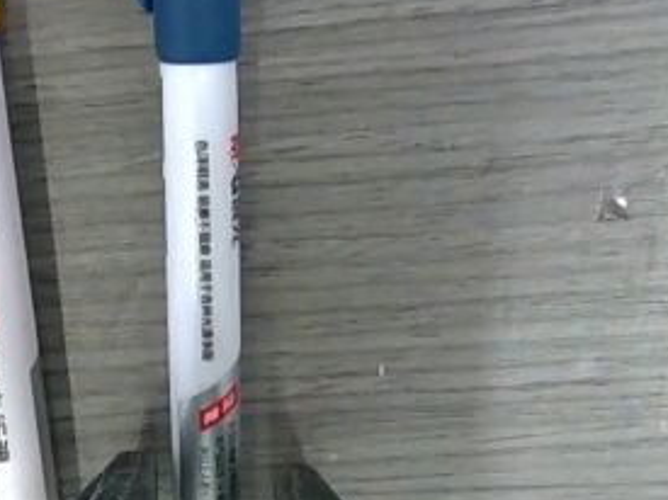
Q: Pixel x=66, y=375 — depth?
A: About 5.6 inches from the camera.
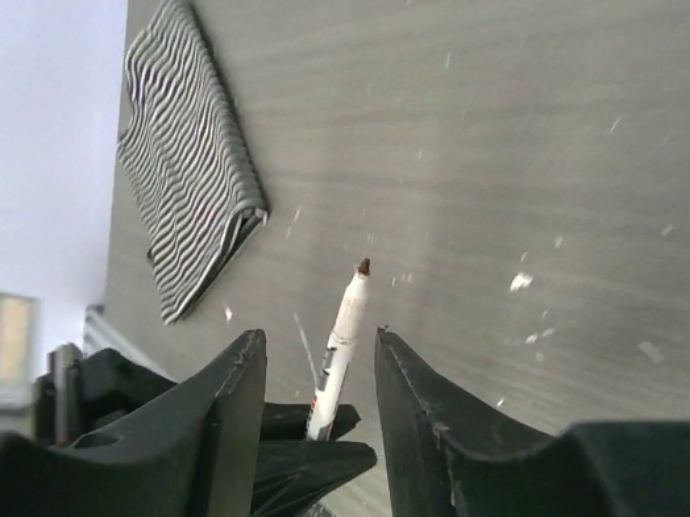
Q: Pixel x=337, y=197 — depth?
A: About 14.1 inches from the camera.
